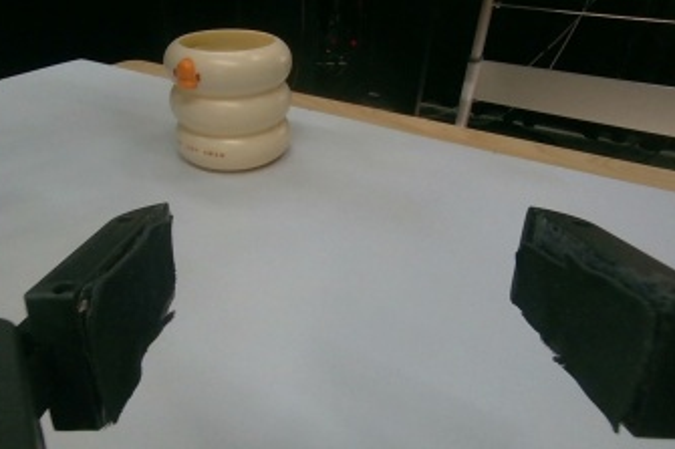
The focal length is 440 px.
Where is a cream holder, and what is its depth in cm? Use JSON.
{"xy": [230, 63], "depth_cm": 31.9}
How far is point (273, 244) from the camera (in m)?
0.291
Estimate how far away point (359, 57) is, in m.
2.078
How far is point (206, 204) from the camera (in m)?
0.330
